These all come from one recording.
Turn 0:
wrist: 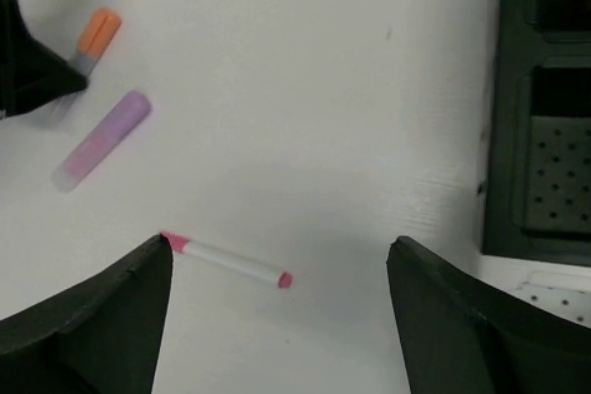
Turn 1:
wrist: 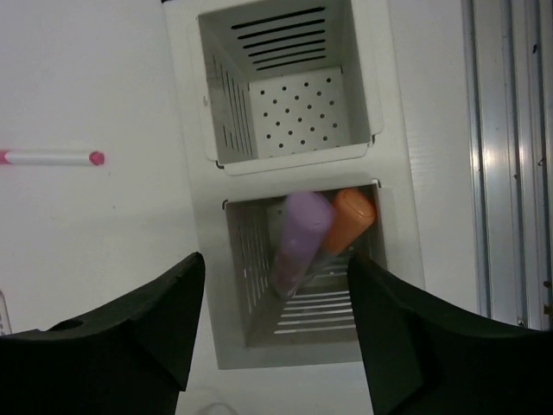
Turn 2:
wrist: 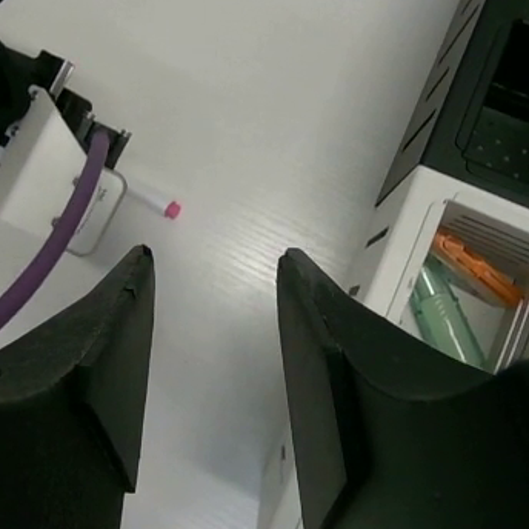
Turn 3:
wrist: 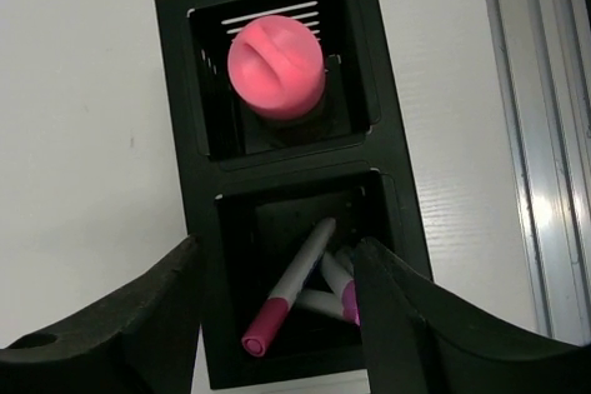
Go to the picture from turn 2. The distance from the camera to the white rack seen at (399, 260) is 27.2cm.
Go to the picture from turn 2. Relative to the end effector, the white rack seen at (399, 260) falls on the right.
